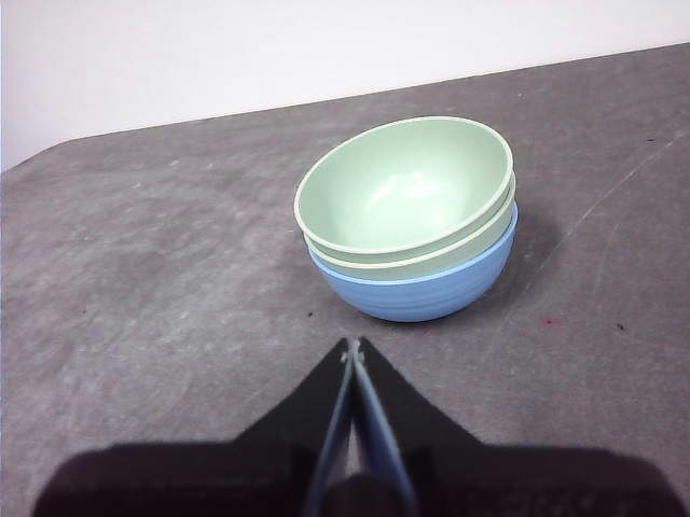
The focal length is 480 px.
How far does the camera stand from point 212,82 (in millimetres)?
832

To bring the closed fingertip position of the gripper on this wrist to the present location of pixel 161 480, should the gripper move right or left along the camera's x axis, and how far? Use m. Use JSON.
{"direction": "left", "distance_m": 0.021}

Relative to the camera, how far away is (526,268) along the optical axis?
0.336 m

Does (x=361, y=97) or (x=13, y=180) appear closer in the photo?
(x=361, y=97)

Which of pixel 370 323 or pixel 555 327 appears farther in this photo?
pixel 370 323

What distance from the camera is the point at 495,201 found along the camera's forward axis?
0.257m

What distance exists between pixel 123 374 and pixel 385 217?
222mm

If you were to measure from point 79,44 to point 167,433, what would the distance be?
0.824 metres

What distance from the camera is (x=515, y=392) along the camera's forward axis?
0.257 m

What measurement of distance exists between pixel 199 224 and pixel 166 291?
0.116 meters

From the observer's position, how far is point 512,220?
0.948ft

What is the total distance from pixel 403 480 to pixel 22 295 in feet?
1.719

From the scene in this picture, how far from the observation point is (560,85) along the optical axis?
0.599 metres

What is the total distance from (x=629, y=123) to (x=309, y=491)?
0.515 m

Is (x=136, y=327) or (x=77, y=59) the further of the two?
(x=77, y=59)

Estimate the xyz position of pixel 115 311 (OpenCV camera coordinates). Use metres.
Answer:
(-0.201, 0.047, 0.414)

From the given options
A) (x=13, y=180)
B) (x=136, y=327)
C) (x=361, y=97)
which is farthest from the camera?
(x=13, y=180)

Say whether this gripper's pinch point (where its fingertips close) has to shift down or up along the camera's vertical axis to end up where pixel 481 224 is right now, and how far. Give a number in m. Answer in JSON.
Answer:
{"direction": "up", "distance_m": 0.043}

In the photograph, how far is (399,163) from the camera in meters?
0.359

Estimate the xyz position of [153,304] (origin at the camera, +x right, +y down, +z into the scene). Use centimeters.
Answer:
(-16.8, 4.0, 41.0)

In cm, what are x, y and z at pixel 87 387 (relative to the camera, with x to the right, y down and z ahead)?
(-18.5, 9.1, 34.0)

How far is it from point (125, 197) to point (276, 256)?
1.054 feet

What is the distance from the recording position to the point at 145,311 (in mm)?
404

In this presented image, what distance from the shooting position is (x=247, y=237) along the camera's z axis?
47.1 cm

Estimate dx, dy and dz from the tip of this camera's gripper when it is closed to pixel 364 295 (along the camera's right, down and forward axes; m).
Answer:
(0.007, -0.003, 0.149)

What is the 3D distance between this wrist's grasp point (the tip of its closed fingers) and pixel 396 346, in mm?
176

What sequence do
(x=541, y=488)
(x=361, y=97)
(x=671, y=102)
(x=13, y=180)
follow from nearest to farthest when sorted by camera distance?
(x=541, y=488) → (x=671, y=102) → (x=361, y=97) → (x=13, y=180)
